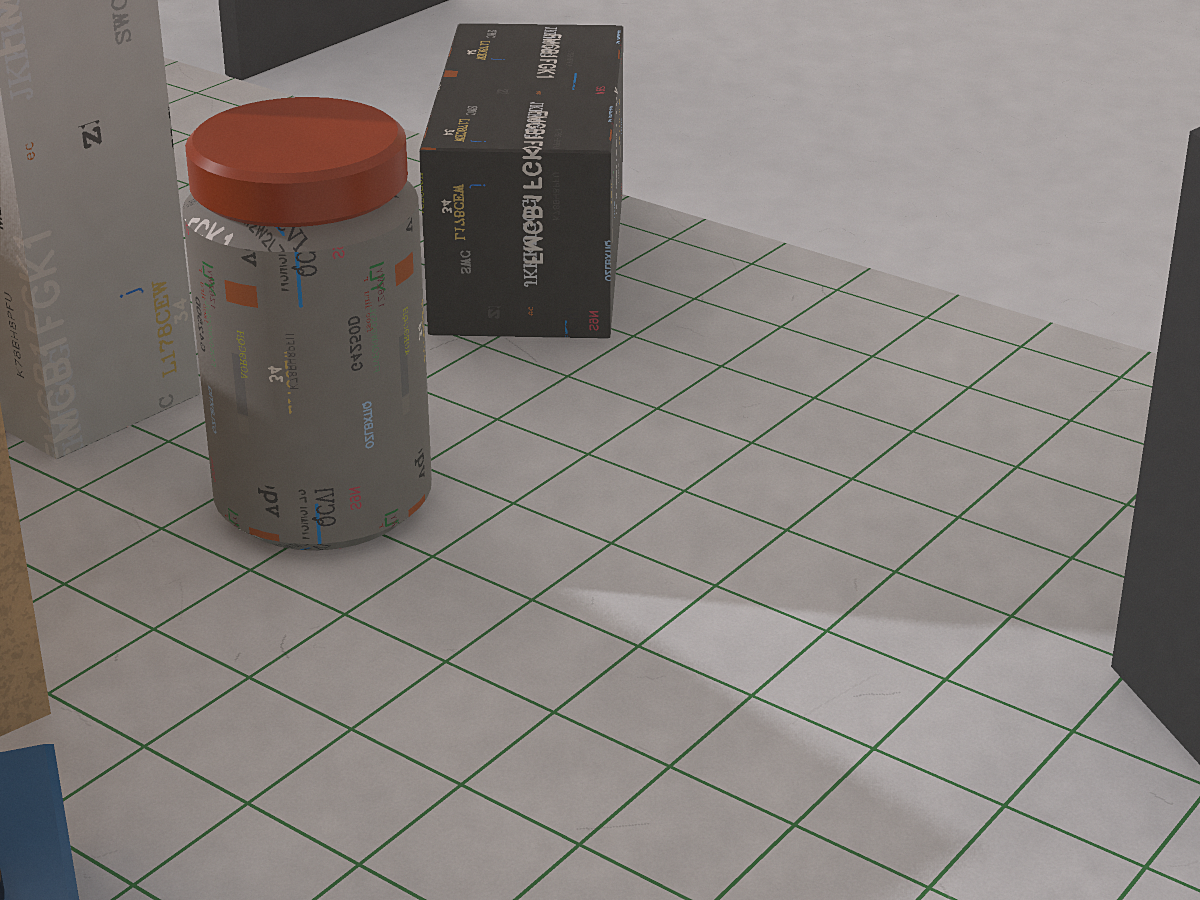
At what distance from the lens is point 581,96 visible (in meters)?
0.72

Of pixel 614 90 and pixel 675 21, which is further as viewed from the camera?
pixel 675 21

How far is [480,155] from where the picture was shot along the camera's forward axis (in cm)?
68.0

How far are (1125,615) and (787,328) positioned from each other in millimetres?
213

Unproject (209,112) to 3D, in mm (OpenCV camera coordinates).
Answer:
(-165, -142, 893)

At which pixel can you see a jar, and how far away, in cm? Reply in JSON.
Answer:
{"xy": [309, 320], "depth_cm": 55.6}

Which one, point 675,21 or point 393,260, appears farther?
point 675,21

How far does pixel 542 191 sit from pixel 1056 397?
17.8cm

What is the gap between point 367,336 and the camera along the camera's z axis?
22.25 inches

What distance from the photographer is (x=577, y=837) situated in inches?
19.39

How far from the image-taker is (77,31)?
0.59 metres

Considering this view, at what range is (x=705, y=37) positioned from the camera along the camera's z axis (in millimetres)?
3317

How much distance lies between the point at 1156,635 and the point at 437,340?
281 millimetres

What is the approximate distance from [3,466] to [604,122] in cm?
27.2

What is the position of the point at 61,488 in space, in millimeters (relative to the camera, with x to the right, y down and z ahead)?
(-160, 11, 628)

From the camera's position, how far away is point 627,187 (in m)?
2.80

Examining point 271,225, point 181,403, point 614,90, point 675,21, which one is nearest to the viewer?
point 271,225

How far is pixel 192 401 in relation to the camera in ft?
2.21
